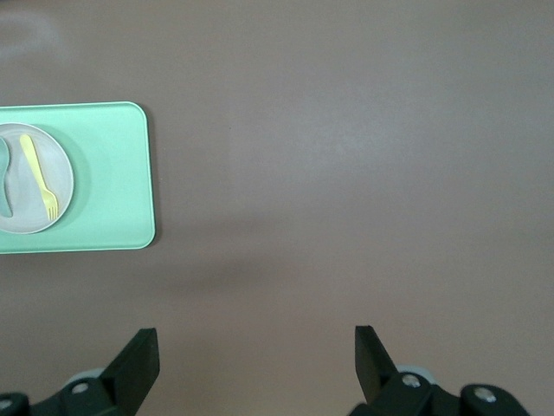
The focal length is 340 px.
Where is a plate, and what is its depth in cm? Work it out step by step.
Pixel: (29, 218)
Endpoints: (36, 127), (36, 231)
Apparent size = 231 - 127 = 104 px
Real size ~ 18.9 cm
Distance = focal length * real size / apparent size = 340 * 18.9 / 104 = 61.8 cm
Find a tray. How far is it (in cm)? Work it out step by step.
Pixel: (102, 136)
Endpoints: (72, 104), (77, 250)
Apparent size = sqrt((77 - 72)**2 + (250 - 104)**2) = 146 px
Real size ~ 26.7 cm
Distance = focal length * real size / apparent size = 340 * 26.7 / 146 = 62.2 cm
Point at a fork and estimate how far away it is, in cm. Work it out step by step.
Pixel: (48, 198)
Endpoints: (24, 134), (55, 217)
Apparent size = sqrt((55 - 24)**2 + (217 - 134)**2) = 89 px
Real size ~ 15.7 cm
Distance = focal length * real size / apparent size = 340 * 15.7 / 89 = 60.0 cm
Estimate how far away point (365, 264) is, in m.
0.628
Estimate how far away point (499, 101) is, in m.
0.595
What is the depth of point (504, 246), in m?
0.622
